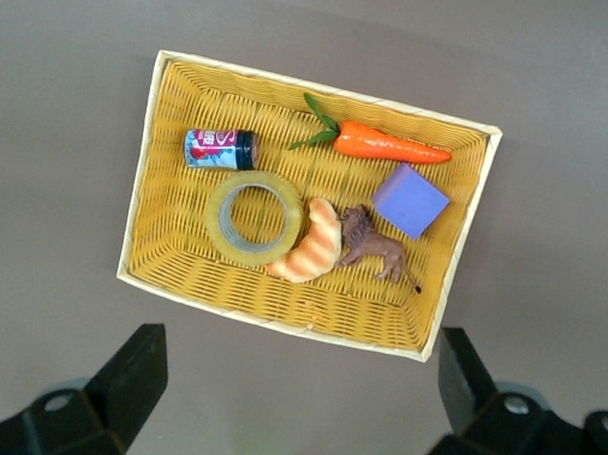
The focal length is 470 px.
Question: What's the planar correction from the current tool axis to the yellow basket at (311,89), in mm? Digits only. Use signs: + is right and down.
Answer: -15, -106

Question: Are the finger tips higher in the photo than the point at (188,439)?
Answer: yes

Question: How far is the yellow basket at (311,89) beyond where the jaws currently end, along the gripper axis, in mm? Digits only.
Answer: 363

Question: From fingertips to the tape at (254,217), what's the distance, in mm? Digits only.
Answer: 447

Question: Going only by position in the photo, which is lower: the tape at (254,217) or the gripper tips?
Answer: the gripper tips

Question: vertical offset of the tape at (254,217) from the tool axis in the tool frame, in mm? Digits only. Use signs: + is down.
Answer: 54

